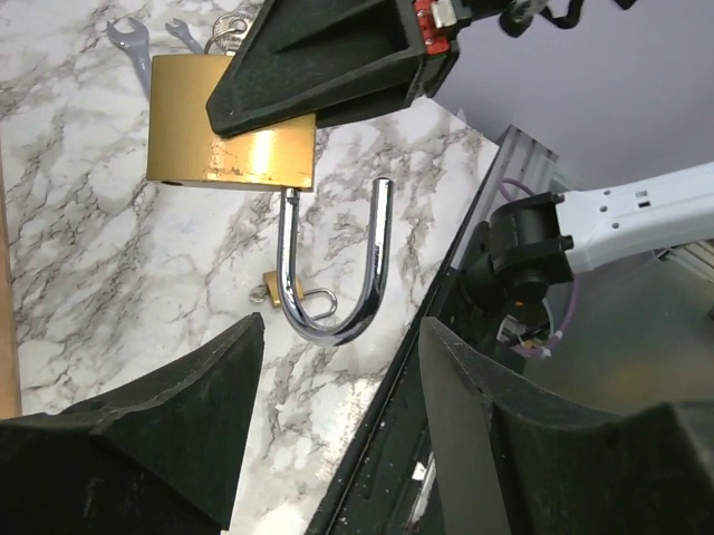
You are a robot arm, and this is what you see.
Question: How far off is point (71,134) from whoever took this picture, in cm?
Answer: about 43.5 centimetres

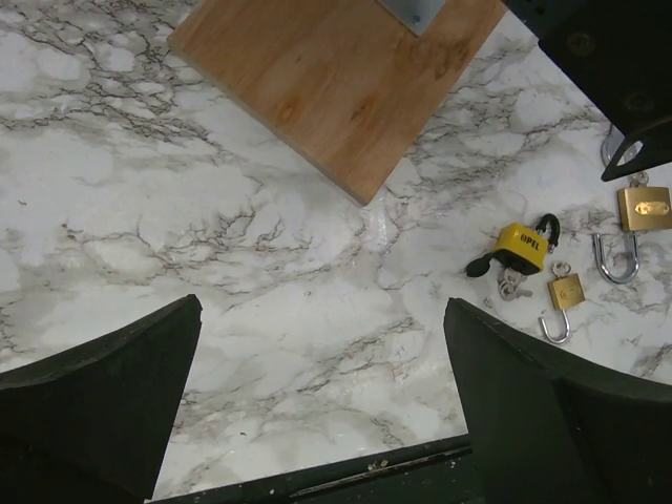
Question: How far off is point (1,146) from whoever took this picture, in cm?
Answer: about 31.2 centimetres

